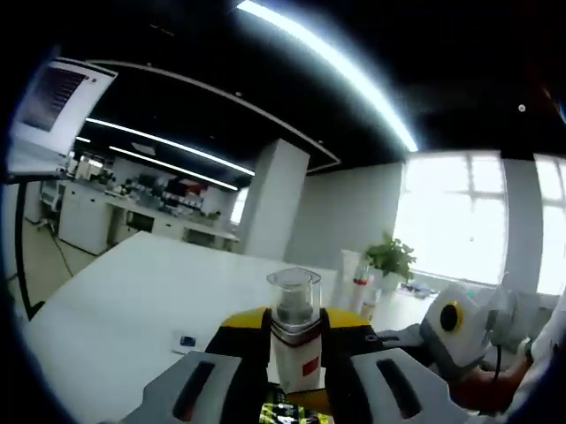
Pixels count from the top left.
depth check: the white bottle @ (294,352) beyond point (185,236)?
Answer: no
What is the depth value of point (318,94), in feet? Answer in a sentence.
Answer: The distance from the camera to point (318,94) is 6.6 feet.
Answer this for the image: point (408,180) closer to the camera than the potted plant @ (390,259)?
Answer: no
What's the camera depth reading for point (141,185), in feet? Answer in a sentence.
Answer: Point (141,185) lies at roughly 12.9 feet from the camera.
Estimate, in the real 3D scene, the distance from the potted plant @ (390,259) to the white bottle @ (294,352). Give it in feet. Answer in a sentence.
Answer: The vector from the potted plant @ (390,259) to the white bottle @ (294,352) has a length of 3.5 feet.
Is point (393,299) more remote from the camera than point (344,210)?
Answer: no
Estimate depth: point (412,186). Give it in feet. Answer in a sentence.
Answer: Point (412,186) is at a depth of 7.7 feet.
